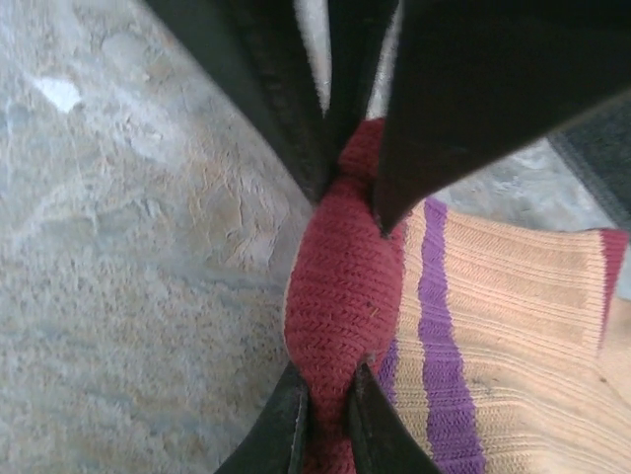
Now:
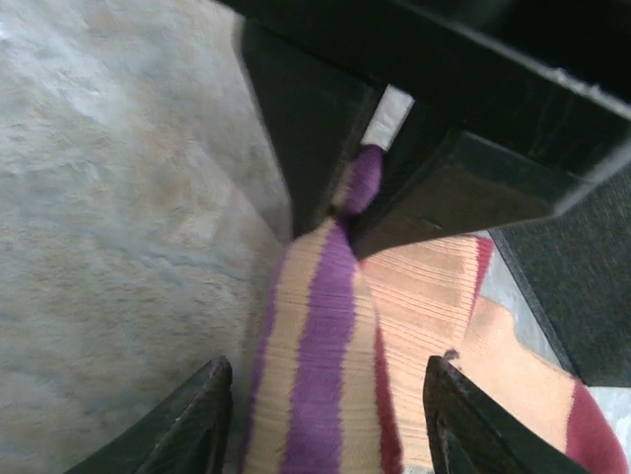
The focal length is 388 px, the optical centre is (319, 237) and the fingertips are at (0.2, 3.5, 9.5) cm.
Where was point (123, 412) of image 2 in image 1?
[184, 433]
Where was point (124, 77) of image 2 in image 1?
[181, 116]
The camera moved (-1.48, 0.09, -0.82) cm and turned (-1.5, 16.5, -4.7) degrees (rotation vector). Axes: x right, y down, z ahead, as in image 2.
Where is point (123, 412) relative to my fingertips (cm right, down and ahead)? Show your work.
Same point in image 1: (184, 433)
Lens distortion: small
With the camera's turn undone = (184, 433) rotated by (1.5, -16.5, 4.7) degrees = (24, 434)
Parallax in x = 24 - 123 = -99 px
Pixels from centre = 24 - 319 = -295 px
Depth = (focal length * move right - pixels from centre * move ahead) / parallax = (388 * (-1.48) - (-295) * (-0.82)) / (-99) = (-574.24 - 241.9) / (-99) = -816.14 / (-99) = 8.2 cm
Right of the camera = (x - centre x) * depth / focal length = (123 - 319) * 8.2 / 388 = -4.1 cm
Down from the camera = (y - centre y) * depth / focal length = (412 - 237) * 8.2 / 388 = 3.7 cm
Offset = (right, down, depth) - fingertips = (-4.1, 3.7, 8.2) - (0.2, 3.5, 9.5) = (-4.3, 0.2, -1.3) cm
Between the fingers? maybe
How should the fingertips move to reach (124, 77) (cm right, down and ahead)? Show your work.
Same point in image 1: (181, 116)
Lens distortion: small
With the camera's turn undone = (181, 116) rotated by (1.5, -16.5, 4.7) degrees = (48, 66)
Parallax in x = 48 - 124 = -76 px
Pixels from centre = 48 - 319 = -271 px
Depth = (focal length * move right - pixels from centre * move ahead) / parallax = (388 * (-1.48) - (-271) * (-0.82)) / (-76) = (-574.24 - 222.22) / (-76) = -796.46 / (-76) = 10.5 cm
Right of the camera = (x - centre x) * depth / focal length = (124 - 319) * 10.5 / 388 = -5.3 cm
Down from the camera = (y - centre y) * depth / focal length = (77 - 237) * 10.5 / 388 = -4.3 cm
Offset = (right, down, depth) - fingertips = (-5.3, -4.3, 10.5) - (0.2, 3.5, 9.5) = (-5.5, -7.8, 1.0) cm
Between the fingers? no
